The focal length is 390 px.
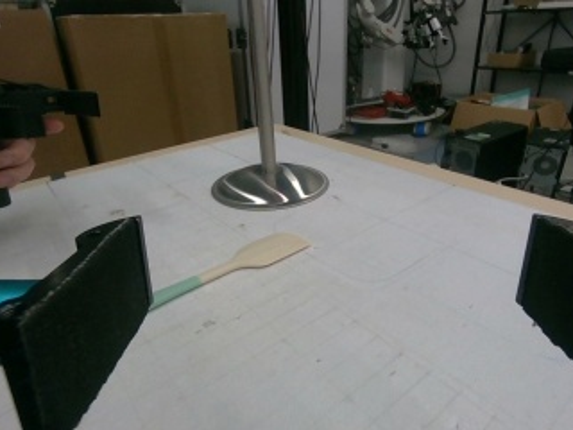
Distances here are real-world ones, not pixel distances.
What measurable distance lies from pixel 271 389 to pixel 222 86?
1.78 m

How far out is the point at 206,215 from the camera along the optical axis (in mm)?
427

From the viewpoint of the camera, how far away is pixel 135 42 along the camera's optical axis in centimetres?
153.8

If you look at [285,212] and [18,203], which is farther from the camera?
[18,203]

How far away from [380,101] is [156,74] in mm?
1999

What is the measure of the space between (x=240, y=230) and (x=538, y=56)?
3.49m

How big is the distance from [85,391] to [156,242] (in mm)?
328

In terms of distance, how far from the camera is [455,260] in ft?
1.07

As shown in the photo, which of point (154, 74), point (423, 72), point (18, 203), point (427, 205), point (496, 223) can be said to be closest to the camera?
point (496, 223)

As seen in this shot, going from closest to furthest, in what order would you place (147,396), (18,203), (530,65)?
(147,396) < (18,203) < (530,65)

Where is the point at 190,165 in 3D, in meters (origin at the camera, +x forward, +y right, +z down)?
(0.583, -0.143, -0.074)

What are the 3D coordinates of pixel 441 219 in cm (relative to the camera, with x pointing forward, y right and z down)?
(39.2, 15.7, 0.5)

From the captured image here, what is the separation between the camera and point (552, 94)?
9.583 ft

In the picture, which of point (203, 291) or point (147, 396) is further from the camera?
point (203, 291)

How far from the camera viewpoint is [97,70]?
1.49m

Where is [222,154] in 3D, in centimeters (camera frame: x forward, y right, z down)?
(62.3, -10.1, -9.6)

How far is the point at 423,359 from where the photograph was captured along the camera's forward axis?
233 millimetres

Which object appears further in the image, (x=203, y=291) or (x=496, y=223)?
(x=496, y=223)

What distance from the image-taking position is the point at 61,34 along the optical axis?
143.2cm

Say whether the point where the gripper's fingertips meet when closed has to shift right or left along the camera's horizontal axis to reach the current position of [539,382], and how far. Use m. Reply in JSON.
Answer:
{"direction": "right", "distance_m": 0.131}

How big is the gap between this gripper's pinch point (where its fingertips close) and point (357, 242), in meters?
0.26

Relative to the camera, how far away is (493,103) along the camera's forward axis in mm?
2484

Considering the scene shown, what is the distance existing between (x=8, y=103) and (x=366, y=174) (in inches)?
15.34

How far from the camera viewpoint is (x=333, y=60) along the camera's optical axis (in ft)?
7.50

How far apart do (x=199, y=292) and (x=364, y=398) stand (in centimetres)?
15.0

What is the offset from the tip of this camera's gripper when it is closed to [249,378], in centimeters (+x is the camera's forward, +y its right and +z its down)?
(11.6, -3.2, 9.0)

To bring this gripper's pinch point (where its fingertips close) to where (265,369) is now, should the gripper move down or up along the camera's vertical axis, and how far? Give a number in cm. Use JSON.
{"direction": "down", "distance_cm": 8.6}
